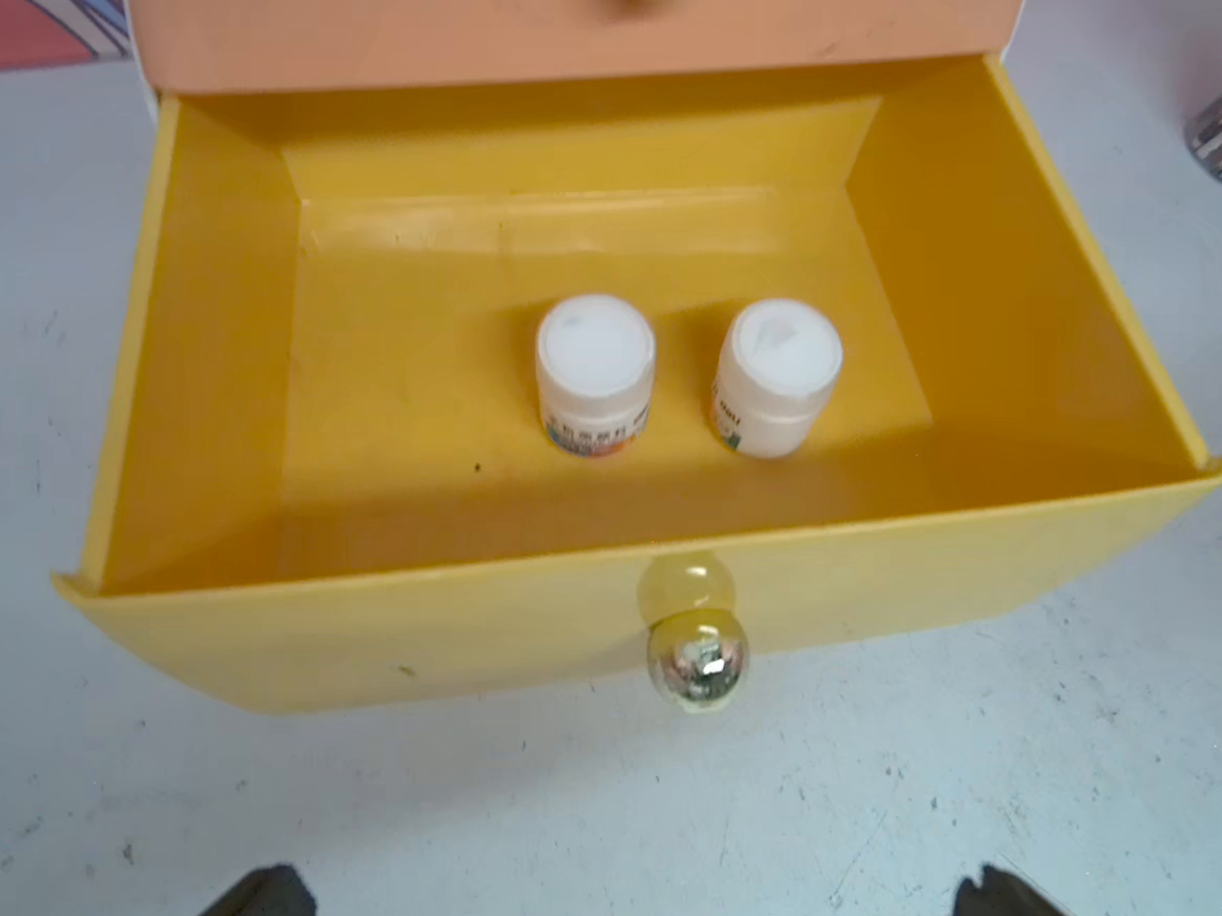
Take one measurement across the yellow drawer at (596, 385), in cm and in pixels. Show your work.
Physical size ≈ 22.0 cm
Opposite edges: (111, 409), (1153, 358)
Size in pixels = sqrt((1153 - 111)^2 + (409 - 358)^2) = 1043 px
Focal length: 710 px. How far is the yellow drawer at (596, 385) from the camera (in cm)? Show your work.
Distance from the camera = focal length * physical size / size in pixels = 710 * 22.0 / 1043 = 15.0 cm
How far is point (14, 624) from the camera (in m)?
0.275
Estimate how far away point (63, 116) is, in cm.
38.6
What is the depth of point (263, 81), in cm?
15.6
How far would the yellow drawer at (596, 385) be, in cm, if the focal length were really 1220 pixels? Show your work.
Distance from the camera = focal length * physical size / size in pixels = 1220 * 22.0 / 1043 = 25.7 cm
